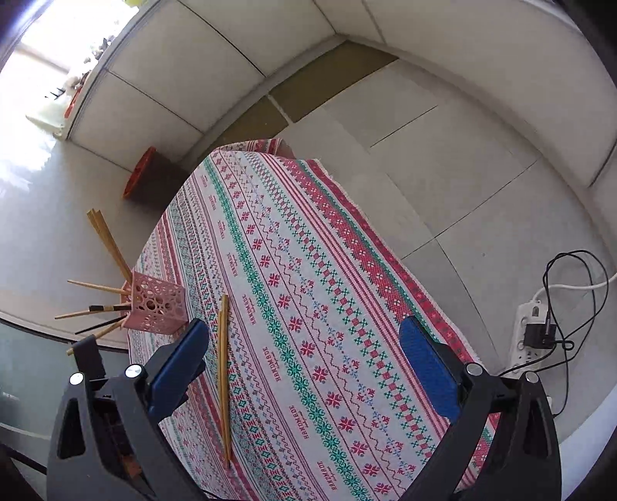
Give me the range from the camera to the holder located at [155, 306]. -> 11.9 inches, roughly.
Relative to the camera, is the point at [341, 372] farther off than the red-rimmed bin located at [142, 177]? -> no
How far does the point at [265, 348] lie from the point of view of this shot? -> Depth: 9.8 inches.
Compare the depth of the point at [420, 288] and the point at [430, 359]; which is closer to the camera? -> The point at [430, 359] is closest.
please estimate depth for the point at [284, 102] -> Close to 33.6 inches.
